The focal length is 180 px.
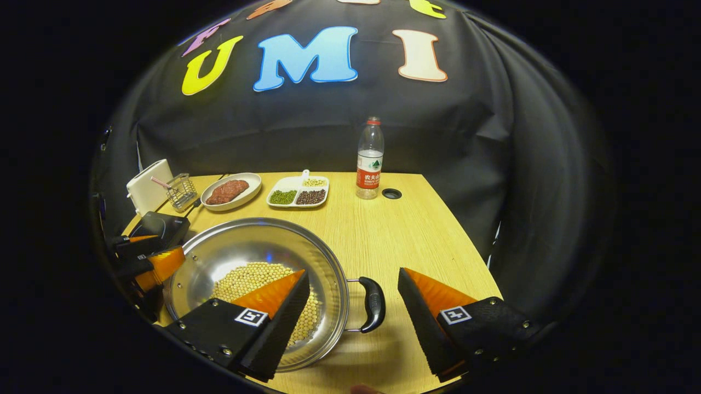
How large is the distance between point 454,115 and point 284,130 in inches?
21.41

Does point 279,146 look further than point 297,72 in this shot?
Yes

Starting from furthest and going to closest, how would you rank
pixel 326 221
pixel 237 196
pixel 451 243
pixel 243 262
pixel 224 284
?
pixel 237 196 > pixel 326 221 > pixel 451 243 > pixel 243 262 > pixel 224 284

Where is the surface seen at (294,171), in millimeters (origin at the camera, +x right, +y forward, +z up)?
(-196, 578, 119)

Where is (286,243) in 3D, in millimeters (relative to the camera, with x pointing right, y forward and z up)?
(-96, 239, -70)

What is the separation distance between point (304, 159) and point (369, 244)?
15.68 inches

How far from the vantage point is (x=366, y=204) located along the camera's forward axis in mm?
414

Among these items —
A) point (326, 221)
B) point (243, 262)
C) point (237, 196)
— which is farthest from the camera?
point (237, 196)

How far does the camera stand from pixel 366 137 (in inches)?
14.32

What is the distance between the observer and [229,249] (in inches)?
9.08

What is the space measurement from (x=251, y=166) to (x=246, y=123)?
182mm

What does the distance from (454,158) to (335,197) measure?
419mm

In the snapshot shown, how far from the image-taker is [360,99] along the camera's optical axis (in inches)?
16.84

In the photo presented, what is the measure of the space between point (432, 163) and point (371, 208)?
307mm

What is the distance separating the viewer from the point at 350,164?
557 millimetres

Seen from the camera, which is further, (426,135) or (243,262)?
(426,135)

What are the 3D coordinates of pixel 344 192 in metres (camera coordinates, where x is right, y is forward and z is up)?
(-0.019, 0.460, 0.025)

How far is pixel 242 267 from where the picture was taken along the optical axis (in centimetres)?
22.2

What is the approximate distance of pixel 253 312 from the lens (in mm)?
64

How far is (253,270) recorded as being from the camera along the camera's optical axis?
0.222 meters

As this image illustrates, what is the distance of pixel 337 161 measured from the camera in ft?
1.816

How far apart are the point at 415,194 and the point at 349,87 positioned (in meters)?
0.396

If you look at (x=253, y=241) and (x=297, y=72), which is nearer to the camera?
(x=253, y=241)
